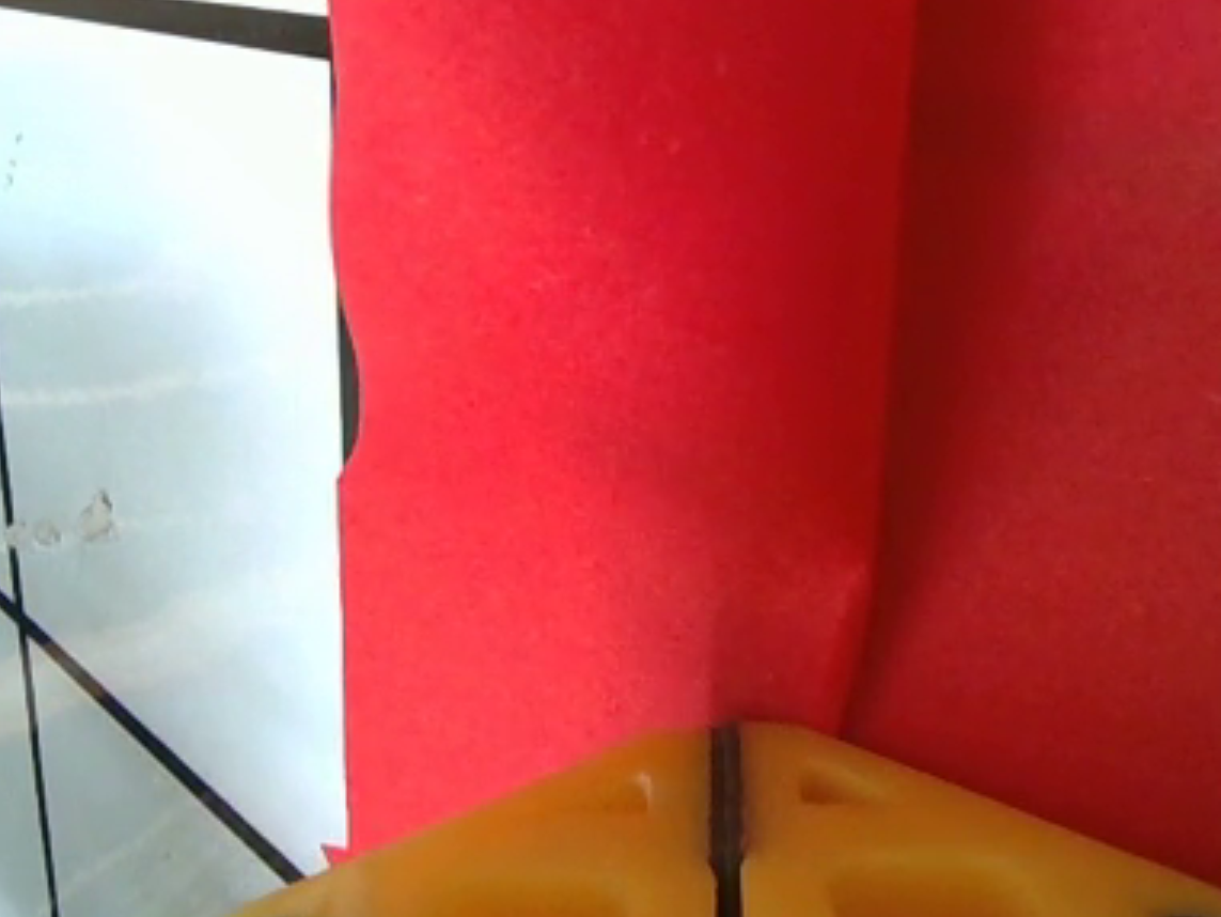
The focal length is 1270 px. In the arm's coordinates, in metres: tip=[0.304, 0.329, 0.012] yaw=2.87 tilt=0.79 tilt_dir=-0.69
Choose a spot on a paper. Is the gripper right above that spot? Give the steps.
Paper: at (1219, 187)
Where the gripper would land: (750, 781)
Error right in the image ~ 0.033 m
Error up in the image ~ 0.045 m
Image right, in the arm's axes = (cos(yaw), sin(yaw)) = (cos(2.87), sin(2.87)) = (-0.963, 0.268)
Image up, in the arm's axes = (-sin(yaw), cos(yaw)) = (-0.268, -0.963)
Move = error right * image right + error up * image up = 0.033 * (-0.963, 0.268) + 0.045 * (-0.268, -0.963) = (-0.044, -0.034) m
Target = tip + move = (0.304, 0.329) + (-0.044, -0.034) = (0.260, 0.295) m
Length of the move = sqrt((-0.044)**2 + (-0.034)**2) = 0.056 m
Lined up (within 0.02 m)? 0.056 >= 0.02, so no
